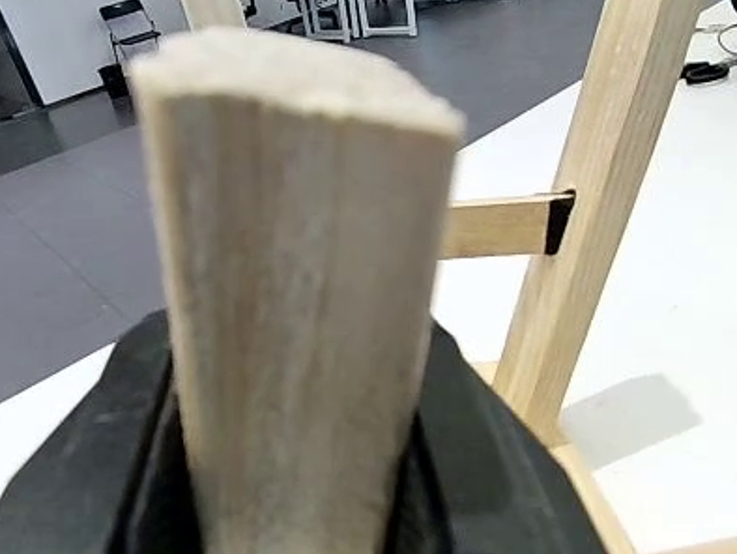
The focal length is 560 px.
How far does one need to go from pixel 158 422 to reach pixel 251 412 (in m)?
0.011

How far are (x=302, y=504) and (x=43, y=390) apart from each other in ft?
1.410

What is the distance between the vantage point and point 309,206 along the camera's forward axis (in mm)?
50

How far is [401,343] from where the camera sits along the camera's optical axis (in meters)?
0.055

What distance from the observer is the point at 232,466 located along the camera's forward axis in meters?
0.059

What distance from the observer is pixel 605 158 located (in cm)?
21.7

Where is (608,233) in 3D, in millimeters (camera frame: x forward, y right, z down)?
(233, 95, -17)

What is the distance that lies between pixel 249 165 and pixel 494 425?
0.123ft

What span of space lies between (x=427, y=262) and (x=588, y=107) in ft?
0.633

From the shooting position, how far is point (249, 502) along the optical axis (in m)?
0.061

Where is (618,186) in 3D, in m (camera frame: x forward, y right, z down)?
(0.222, 0.093, -0.034)

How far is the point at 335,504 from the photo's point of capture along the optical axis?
6.2 cm

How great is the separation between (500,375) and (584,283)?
0.248 feet

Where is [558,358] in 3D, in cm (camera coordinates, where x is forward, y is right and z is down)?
(26.6, 8.7, 3.8)

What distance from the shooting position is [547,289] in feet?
0.821

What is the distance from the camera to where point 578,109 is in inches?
8.84

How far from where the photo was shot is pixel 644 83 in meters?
0.203
